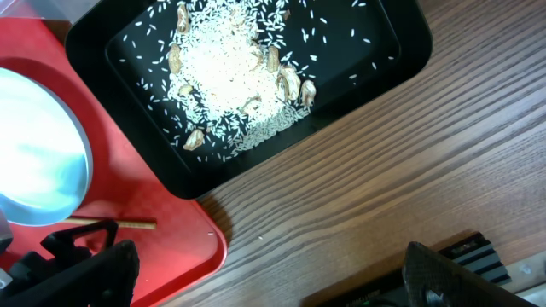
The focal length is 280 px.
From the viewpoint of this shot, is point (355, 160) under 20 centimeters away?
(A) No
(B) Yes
(A)
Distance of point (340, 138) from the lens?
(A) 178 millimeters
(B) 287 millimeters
(B)
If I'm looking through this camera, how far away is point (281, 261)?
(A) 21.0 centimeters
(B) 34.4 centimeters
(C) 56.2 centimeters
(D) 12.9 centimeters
(B)
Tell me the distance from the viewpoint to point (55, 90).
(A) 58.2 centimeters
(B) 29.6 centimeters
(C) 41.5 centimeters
(B)
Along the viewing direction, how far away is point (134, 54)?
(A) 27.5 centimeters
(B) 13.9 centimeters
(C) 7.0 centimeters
(A)
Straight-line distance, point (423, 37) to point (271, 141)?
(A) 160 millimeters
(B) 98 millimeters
(A)
